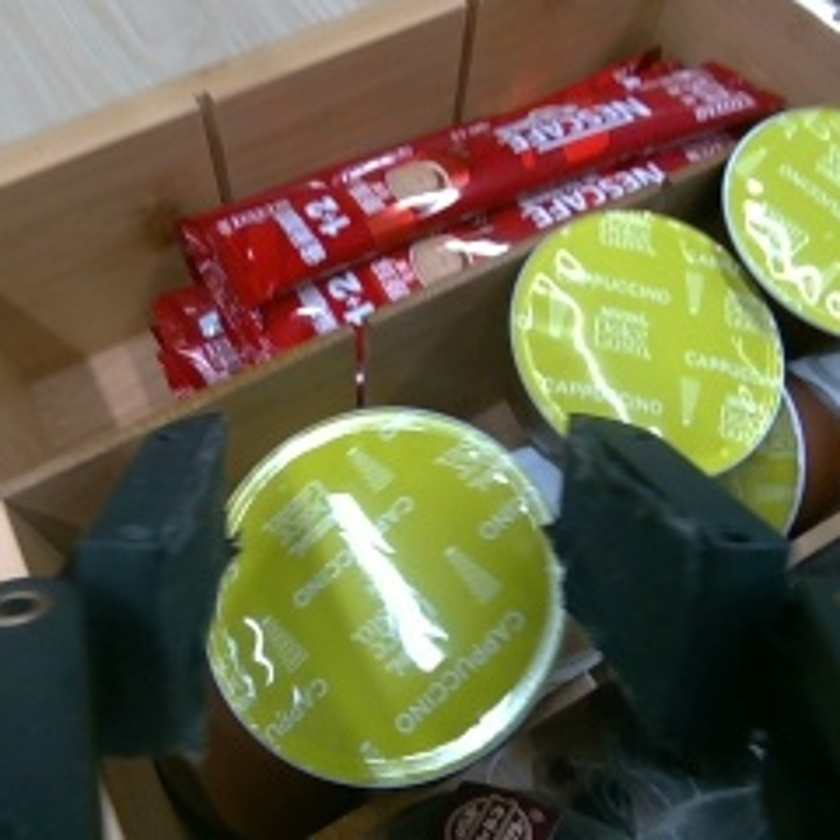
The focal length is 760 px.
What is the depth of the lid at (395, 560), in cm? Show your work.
Real span ≈ 4.4 cm
Endpoints: (362, 786), (418, 412)
Span in the image = √((418 - 362)² + (786 - 412)²) = 378 px
Depth = focal length × real span / span in the image = 760 × 4.4 / 378 = 8.8 cm
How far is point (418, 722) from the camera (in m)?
0.083
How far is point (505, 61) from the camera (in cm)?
20.0
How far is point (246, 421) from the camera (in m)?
0.141
